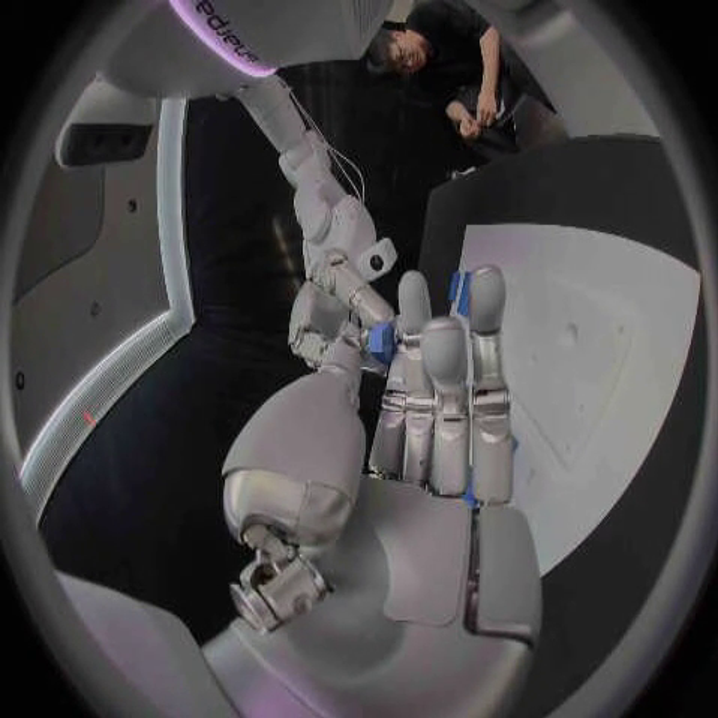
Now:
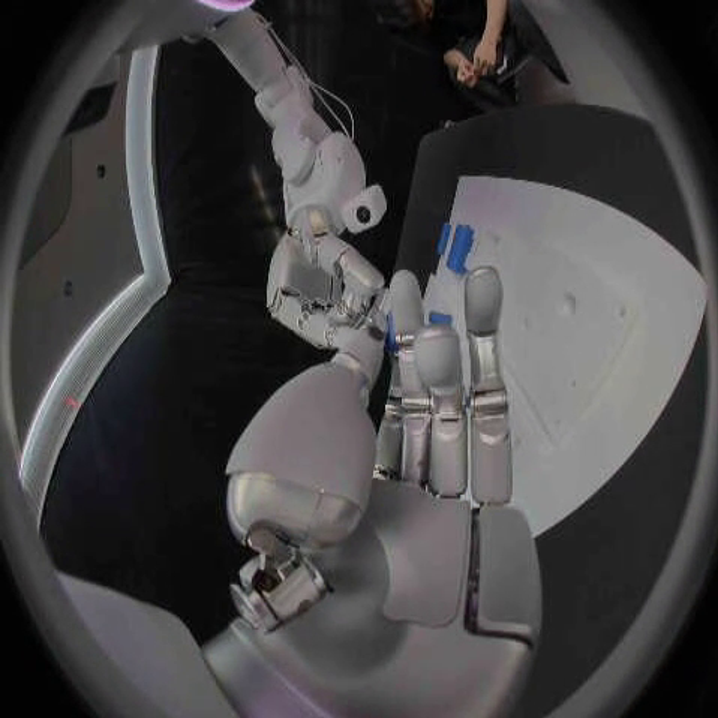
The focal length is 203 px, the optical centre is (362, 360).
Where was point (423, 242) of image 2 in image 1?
[436, 290]
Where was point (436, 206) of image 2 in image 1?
[448, 255]
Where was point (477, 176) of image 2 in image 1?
[483, 224]
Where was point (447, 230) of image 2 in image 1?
[457, 278]
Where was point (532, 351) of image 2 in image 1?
[540, 383]
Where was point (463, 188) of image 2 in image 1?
[470, 236]
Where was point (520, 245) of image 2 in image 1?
[524, 284]
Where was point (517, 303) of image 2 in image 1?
[524, 339]
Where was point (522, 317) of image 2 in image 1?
[529, 352]
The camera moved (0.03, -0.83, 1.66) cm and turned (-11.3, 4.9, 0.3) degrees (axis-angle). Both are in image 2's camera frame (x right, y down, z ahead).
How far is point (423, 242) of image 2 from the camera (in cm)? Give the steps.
Match in image 1: (436, 290)
Lens distortion: too large to triangulate
Depth by eye ≈ 46.9 cm
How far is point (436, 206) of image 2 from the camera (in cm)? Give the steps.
Match in image 1: (448, 255)
Lens distortion: too large to triangulate
Depth by eye ≈ 38.9 cm
